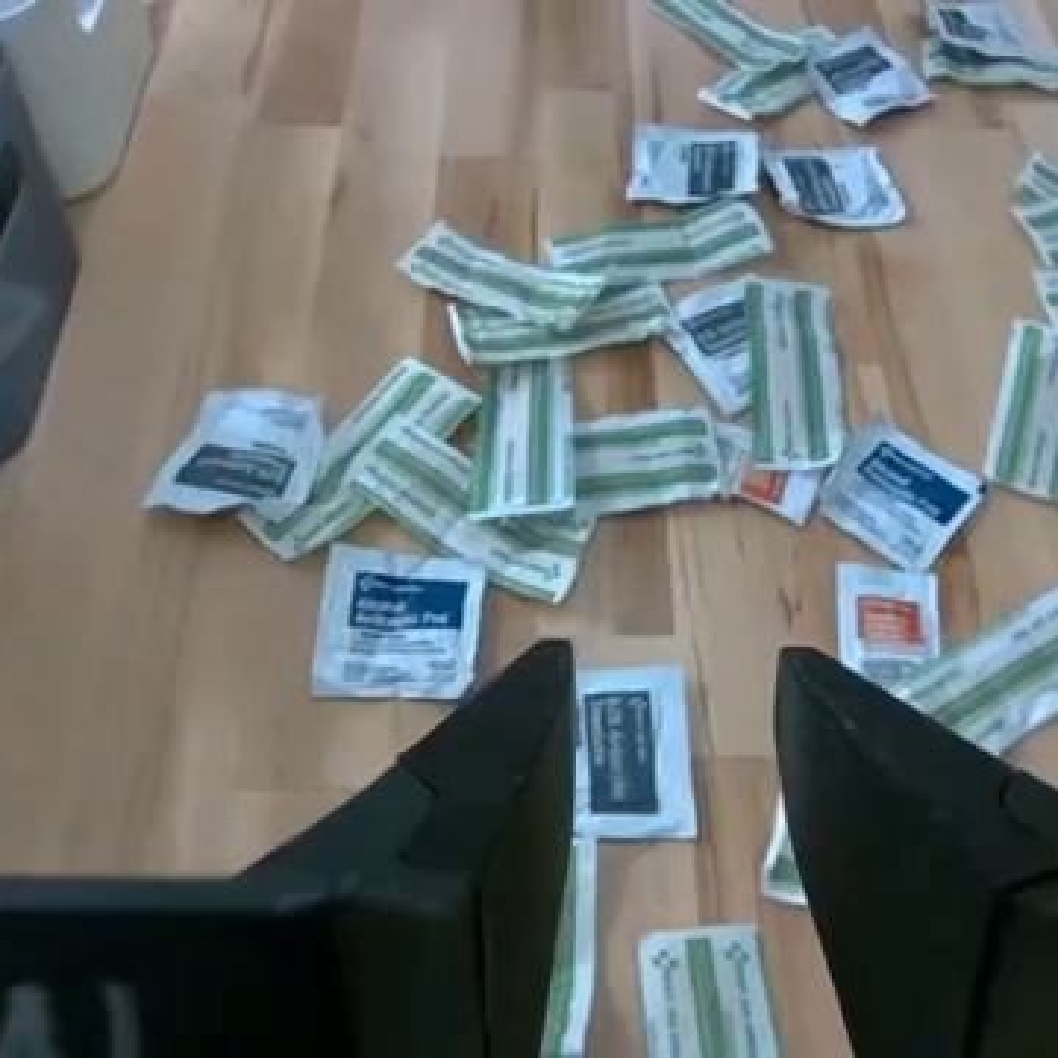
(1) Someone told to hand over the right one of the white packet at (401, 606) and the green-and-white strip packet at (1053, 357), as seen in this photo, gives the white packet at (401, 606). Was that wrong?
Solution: Yes.
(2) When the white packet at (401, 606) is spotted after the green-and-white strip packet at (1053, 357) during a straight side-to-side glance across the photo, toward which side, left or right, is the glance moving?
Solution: Left.
